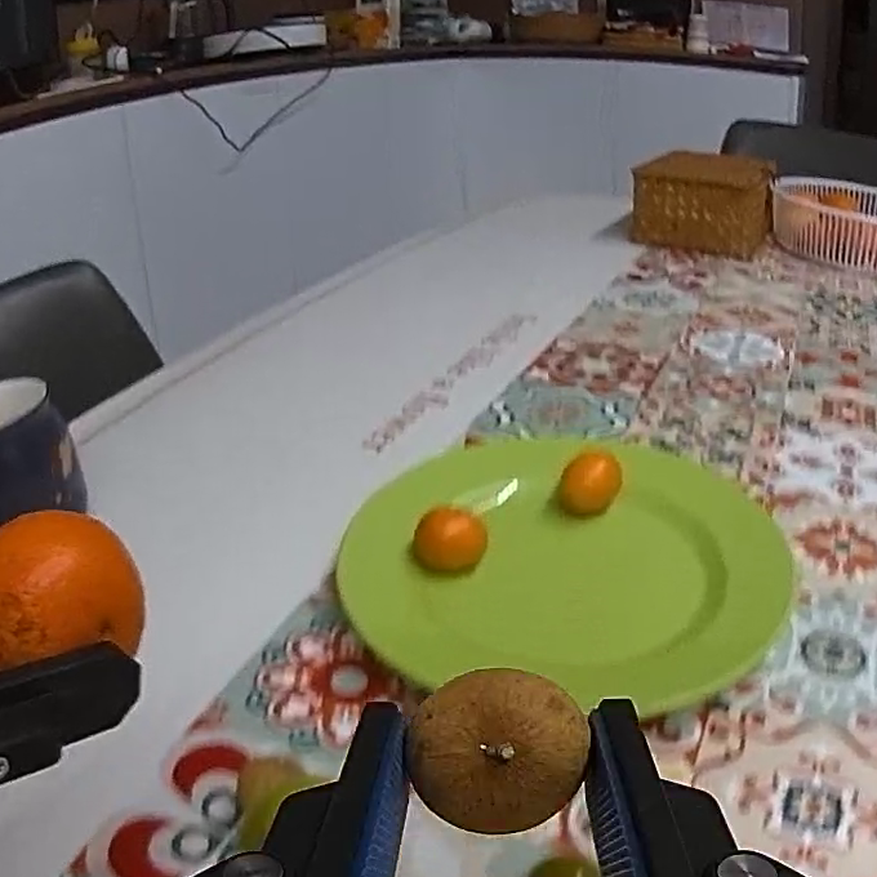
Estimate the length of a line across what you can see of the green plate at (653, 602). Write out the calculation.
Real span ≈ 21.4 cm
Edges: (342, 541), (790, 600)
Span in pixels = √((790 − 342)² + (600 − 541)²) = 452 px
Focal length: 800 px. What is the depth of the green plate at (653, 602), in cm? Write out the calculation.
Distance = focal length × real span / span in pixels = 800 × 21.4 / 452 = 37.9 cm
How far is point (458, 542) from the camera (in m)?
0.374
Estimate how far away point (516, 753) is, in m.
0.107
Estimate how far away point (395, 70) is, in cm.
162.2
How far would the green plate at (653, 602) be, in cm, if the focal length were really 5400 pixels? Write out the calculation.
Distance = focal length × real span / span in pixels = 5400 × 21.4 / 452 = 255.7 cm
